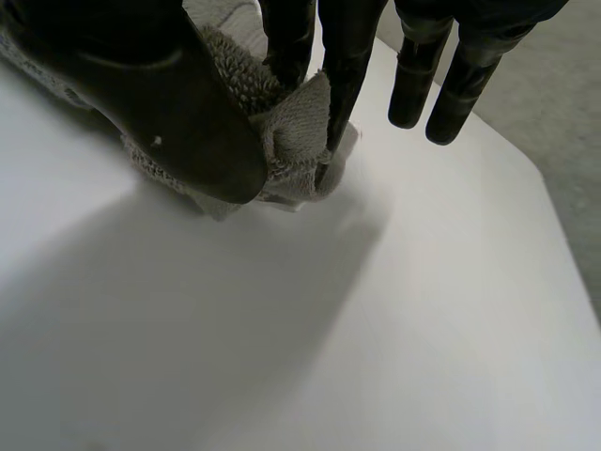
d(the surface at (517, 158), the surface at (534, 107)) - 9.5cm.
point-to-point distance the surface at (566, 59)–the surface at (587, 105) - 7.7cm.
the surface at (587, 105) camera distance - 54.6cm.
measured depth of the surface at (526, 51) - 54.1cm.
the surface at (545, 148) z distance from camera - 59.4cm.
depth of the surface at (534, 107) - 57.2cm.
